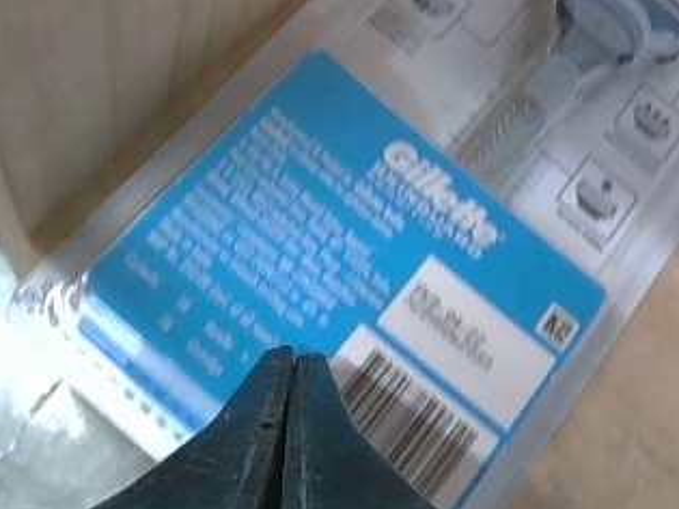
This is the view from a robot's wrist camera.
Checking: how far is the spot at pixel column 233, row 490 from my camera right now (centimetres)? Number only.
8.5
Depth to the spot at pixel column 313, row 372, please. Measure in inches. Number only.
5.2
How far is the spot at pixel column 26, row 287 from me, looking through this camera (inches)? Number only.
6.5
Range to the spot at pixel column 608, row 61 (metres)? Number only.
0.214
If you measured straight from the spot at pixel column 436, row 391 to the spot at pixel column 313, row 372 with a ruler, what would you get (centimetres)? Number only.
3.7
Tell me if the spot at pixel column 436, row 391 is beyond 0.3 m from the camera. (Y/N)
N
